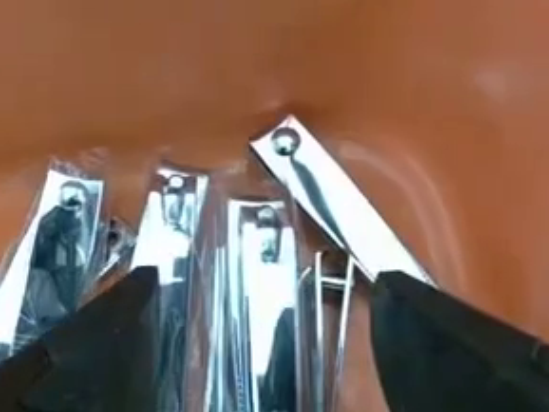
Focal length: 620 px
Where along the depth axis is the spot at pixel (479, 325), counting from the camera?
~0.084 m.
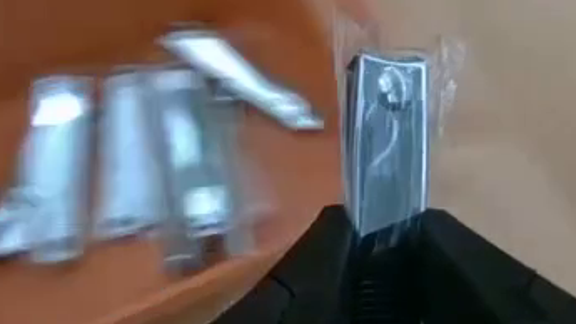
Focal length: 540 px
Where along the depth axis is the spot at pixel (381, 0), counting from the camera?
~0.279 m.
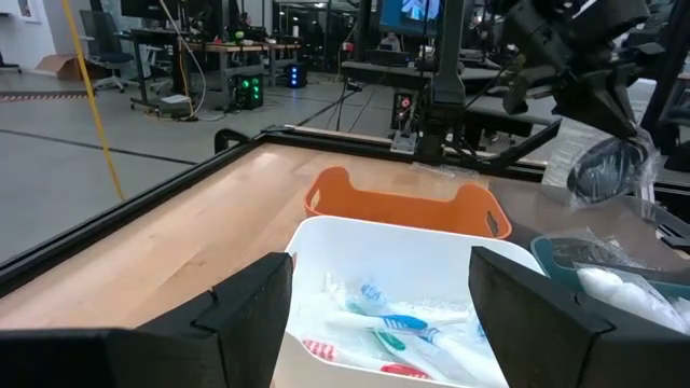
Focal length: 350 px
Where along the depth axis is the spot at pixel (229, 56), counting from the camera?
~3.906 m.
